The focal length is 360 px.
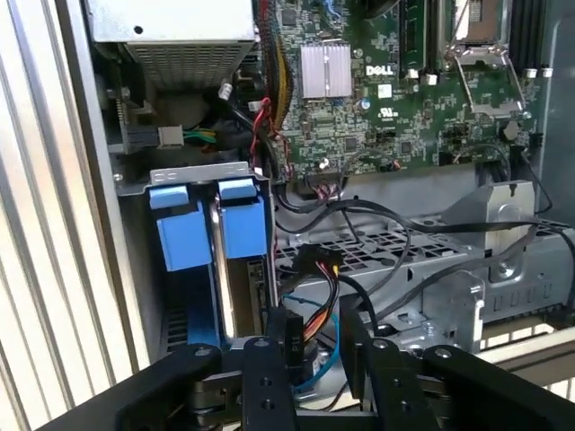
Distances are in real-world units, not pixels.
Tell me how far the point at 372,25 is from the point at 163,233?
0.863 feet

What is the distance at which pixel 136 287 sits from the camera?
15.9 centimetres

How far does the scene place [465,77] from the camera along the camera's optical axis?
13.59 inches

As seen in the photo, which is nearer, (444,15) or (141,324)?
(141,324)

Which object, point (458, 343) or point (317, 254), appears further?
point (458, 343)

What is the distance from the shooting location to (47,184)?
28.7cm

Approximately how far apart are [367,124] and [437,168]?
0.335 ft

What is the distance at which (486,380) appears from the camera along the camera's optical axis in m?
0.093

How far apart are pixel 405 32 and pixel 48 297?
0.389 m

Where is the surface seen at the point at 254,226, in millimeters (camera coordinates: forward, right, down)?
(175, -17, 3)

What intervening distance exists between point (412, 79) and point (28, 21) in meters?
0.316

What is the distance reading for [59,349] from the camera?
318 millimetres

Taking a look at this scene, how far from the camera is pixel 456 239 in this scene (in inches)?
12.29

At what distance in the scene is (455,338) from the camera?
0.809 feet

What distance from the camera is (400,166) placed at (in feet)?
1.076

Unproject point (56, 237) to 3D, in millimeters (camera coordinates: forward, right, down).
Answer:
(298, -197, 15)

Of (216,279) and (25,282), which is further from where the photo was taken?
(25,282)
